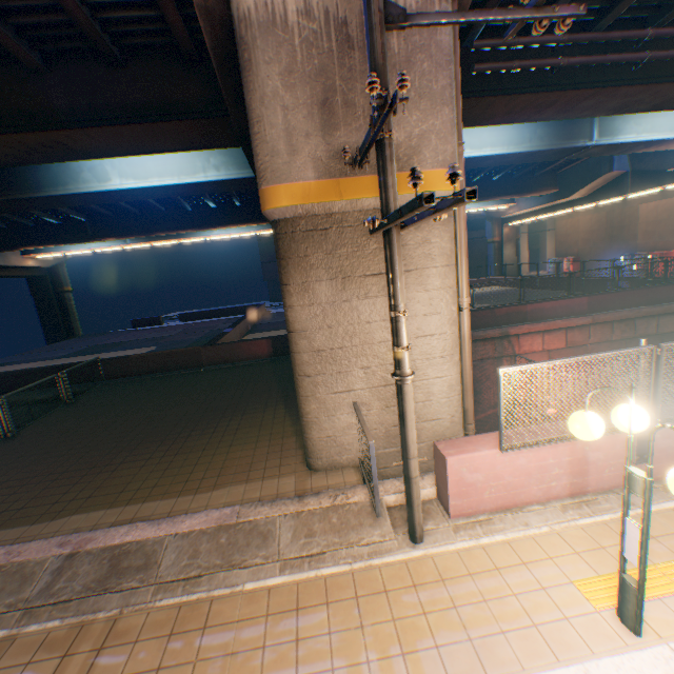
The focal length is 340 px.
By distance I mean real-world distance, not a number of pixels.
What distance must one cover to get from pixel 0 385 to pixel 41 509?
11.9 meters

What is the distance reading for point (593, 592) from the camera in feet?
12.0

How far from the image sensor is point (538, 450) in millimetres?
4820

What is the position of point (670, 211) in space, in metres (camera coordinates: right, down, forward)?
(24.56, -9.27, 24.83)

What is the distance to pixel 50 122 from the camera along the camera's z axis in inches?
324

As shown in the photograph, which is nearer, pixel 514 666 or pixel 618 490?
pixel 514 666

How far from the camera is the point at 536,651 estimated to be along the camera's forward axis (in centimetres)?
319

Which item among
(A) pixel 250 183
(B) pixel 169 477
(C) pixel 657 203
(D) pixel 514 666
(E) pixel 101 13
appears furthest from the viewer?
(C) pixel 657 203

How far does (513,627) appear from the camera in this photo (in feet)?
11.2

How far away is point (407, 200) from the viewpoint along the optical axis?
5426 millimetres

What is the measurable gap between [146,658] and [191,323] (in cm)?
3237

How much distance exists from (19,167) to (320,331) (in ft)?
50.4

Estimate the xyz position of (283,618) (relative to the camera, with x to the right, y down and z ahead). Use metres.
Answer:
(-0.60, 3.15, 3.77)

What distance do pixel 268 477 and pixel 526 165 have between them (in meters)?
28.1

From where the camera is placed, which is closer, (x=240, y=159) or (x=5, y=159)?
(x=5, y=159)

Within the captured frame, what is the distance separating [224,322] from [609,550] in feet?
98.6

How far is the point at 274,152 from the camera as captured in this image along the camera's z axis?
5078mm

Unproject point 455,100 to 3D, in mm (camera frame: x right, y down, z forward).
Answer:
(1990, -3971, 5660)

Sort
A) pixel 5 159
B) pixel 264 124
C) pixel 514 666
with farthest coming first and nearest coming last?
pixel 5 159 > pixel 264 124 > pixel 514 666

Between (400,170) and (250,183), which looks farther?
(250,183)

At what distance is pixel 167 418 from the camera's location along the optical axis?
9.52 m

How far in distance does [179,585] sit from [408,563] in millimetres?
2933

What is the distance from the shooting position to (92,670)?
11.4 feet
